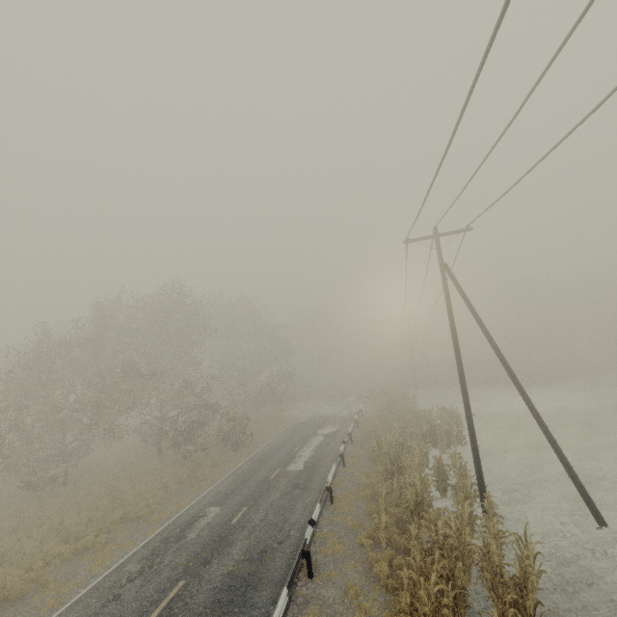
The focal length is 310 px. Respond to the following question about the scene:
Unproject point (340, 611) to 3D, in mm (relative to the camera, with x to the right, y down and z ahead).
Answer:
(912, 8561, 8711)

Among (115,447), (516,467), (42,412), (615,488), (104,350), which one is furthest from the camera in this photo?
(115,447)

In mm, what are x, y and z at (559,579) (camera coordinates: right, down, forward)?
(7530, 8137, 9250)

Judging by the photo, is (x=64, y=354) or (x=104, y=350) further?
(x=104, y=350)

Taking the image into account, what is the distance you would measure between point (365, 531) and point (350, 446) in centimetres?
1212

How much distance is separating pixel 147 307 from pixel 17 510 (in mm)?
15643

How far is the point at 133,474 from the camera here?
76.6ft

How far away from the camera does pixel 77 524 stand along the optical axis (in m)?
16.2

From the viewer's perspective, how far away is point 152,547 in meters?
12.9

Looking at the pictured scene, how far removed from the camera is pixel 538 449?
1984 centimetres

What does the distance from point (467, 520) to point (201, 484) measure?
52.3 feet

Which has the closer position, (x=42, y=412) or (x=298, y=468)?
(x=298, y=468)

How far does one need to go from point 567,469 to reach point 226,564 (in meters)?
13.2

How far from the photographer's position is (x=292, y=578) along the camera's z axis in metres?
9.12

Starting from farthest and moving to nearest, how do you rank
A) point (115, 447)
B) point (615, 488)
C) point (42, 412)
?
point (115, 447) → point (42, 412) → point (615, 488)

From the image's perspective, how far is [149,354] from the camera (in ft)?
85.0

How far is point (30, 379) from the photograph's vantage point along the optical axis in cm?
2061

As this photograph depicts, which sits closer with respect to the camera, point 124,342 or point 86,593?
point 86,593

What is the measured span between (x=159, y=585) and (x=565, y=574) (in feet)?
42.5

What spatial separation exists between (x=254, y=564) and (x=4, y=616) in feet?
27.2

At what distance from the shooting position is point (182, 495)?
18.7 meters

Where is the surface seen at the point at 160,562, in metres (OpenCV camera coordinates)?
(-5.60, 9.62, 11.68)
